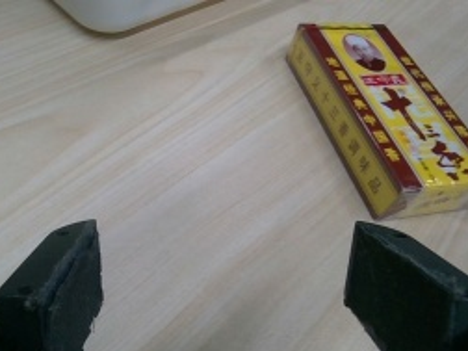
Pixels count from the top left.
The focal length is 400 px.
Query: What is the maximum extent of the box seen at (422, 169)? Roughly is fine.
Result: about 12 centimetres
